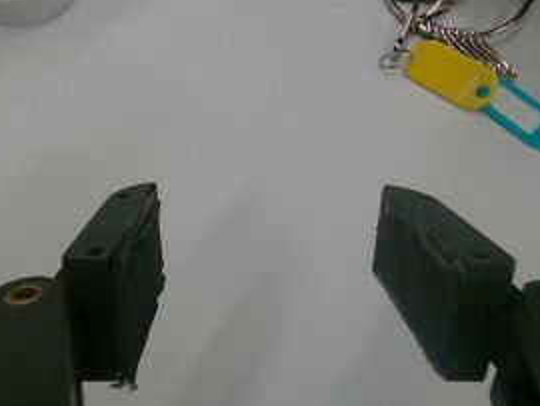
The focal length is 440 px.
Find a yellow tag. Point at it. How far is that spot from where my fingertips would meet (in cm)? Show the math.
Where the fingertips would meet: at (261, 205), depth ≈ 10.8 cm
Yellow tag: at (443, 71), depth ≈ 22.3 cm
Forward = object depth - fingertip depth = 22.3 - 10.8 = 11.5 cm
Right of the fingertips ≈ 9.9 cm
Down from the fingertips ≈ -7.4 cm
Distance = sqrt(forward^2 + right^2 + down^2) = sqrt(11.5^2 + 9.9^2 + (-7.4)^2) = 16.9 cm
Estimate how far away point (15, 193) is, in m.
0.187
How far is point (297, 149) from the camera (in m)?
0.208
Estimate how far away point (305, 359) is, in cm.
16.5
